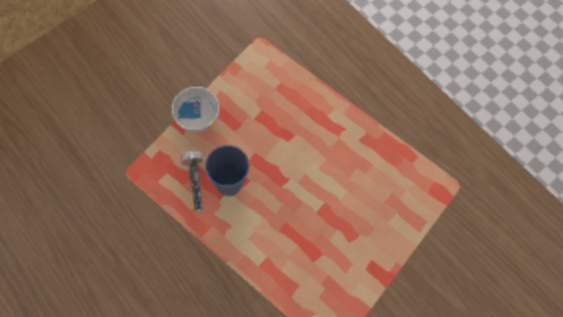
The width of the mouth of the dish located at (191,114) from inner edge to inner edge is 58 mm.
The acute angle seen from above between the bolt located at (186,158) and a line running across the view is 79°.
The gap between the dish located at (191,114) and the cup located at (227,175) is 55 mm.
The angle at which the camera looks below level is 70°.
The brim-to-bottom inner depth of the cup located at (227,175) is 69 mm.
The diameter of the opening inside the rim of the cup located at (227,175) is 48 mm.
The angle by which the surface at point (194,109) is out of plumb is 90°.
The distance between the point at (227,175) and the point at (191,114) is 100 mm.
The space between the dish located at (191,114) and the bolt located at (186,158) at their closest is 29 mm.
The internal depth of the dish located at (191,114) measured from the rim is 21 mm.
